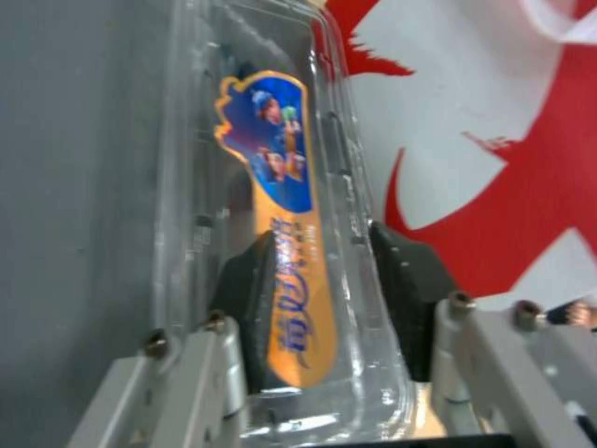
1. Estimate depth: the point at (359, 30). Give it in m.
0.299m
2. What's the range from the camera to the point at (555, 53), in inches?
7.3in
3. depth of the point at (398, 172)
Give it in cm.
26.5cm
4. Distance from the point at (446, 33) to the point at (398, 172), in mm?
88mm
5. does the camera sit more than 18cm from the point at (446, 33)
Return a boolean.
true
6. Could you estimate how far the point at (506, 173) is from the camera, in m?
0.206m
